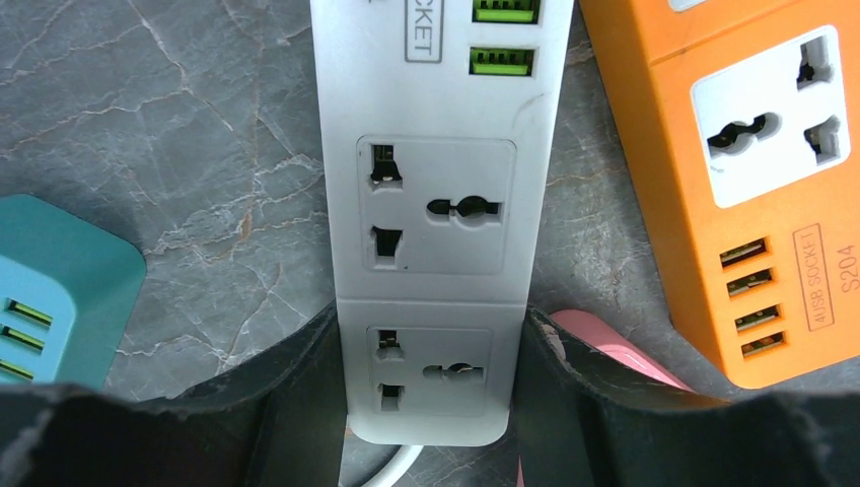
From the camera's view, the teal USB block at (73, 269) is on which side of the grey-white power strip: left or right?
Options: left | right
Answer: left
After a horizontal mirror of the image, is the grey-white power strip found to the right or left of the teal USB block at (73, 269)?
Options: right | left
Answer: left
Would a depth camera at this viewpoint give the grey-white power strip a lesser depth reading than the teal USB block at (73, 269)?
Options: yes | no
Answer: yes
